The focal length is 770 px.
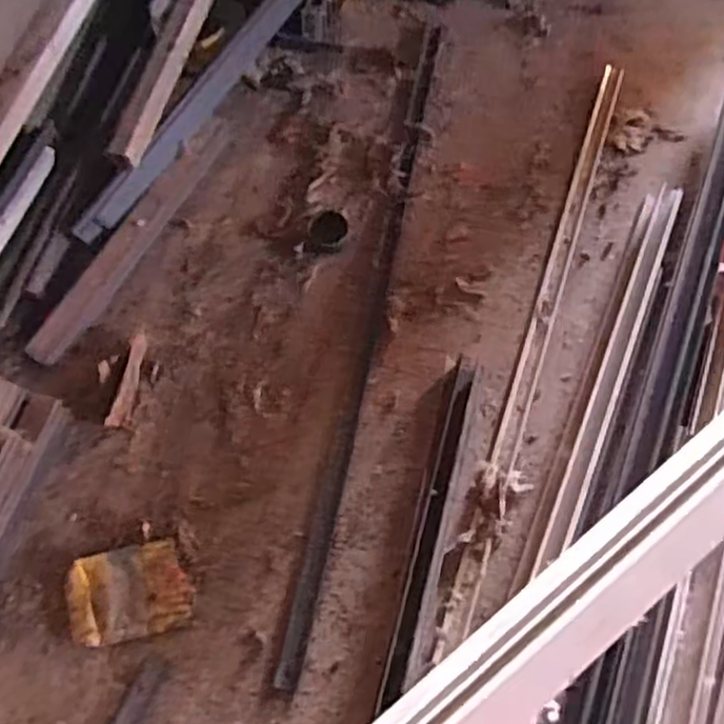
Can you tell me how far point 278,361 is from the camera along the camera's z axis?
68.8 cm

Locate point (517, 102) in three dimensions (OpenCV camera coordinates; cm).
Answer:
(16.5, -27.6, 82.0)

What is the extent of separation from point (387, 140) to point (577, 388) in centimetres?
31.6

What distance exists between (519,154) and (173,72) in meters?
0.35

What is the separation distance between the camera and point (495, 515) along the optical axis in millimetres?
615

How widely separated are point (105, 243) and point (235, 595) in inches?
12.99

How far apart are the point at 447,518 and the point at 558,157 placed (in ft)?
1.31

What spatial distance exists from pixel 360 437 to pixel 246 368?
120mm

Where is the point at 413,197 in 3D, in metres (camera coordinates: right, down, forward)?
(0.050, -0.163, 0.760)

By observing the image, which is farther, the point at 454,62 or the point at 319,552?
the point at 454,62

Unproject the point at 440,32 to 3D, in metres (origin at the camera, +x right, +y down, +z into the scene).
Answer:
(0.087, -0.367, 0.857)

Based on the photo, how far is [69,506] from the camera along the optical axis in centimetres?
62.9

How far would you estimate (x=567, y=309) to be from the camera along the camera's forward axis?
710 mm

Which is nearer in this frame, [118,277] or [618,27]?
[118,277]

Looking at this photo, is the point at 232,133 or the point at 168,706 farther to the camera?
the point at 232,133

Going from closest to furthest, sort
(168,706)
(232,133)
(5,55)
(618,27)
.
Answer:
(168,706) < (5,55) < (232,133) < (618,27)

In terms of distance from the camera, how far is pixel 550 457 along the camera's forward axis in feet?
2.12

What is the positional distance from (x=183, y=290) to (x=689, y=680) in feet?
1.70

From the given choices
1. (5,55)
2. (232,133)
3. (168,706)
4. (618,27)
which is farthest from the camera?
(618,27)

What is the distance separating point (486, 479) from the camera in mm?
630

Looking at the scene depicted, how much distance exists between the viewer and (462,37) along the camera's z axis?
858 millimetres

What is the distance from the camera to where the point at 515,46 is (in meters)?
0.86

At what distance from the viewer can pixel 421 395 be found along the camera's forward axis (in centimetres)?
66.9
